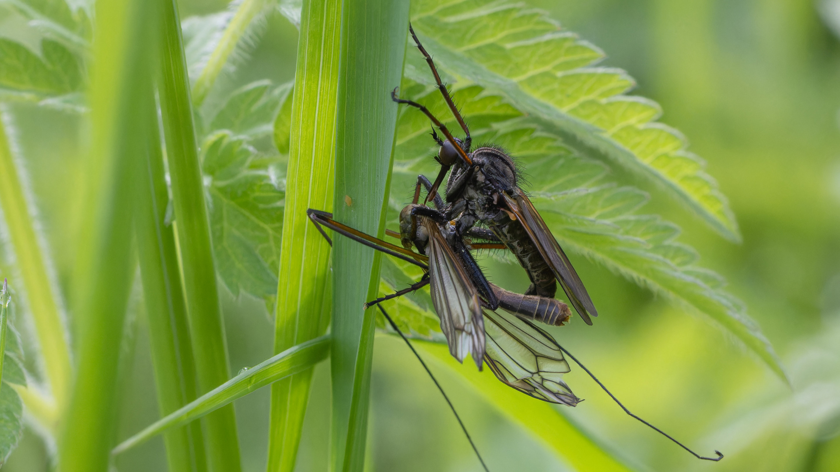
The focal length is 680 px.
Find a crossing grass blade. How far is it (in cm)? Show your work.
Pixel: (238, 388)
Opposite edges: (112, 452), (328, 341)
Apparent size = √((328 - 112)² + (452 - 341)²) = 243 px
Actual size ≈ 1.5 cm
Depth = focal length × actual size / apparent size = 680 × 1.5 / 243 = 4.2 cm
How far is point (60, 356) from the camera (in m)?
0.059
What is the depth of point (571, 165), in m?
0.060
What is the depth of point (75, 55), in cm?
5.7
